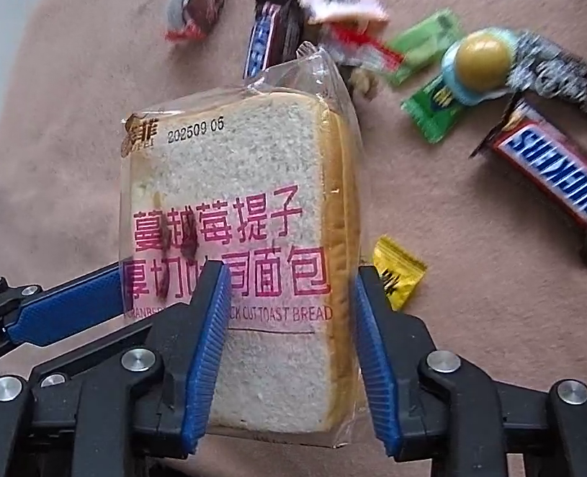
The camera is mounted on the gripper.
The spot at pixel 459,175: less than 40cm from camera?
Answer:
Yes
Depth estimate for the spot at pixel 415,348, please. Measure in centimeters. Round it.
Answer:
9cm
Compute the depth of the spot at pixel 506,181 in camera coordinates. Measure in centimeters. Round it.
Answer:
18cm
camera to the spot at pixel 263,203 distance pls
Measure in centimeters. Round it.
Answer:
12cm
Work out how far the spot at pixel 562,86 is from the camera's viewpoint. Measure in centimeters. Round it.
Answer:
16cm
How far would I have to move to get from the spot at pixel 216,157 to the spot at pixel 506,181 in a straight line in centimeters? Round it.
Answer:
13cm
